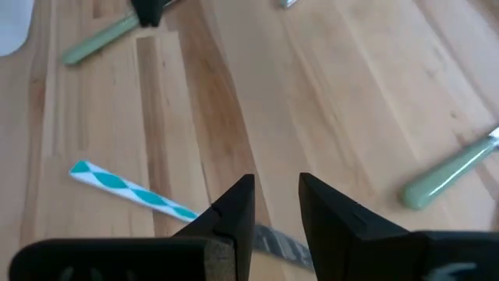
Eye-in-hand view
> Should an alarm that triggers when the green handle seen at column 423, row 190 is left of the gripper in the camera view stay silent?
yes
> If the green handle swapped spots with whatever lies at the centre of the frame, would the centre item head left or right?
right
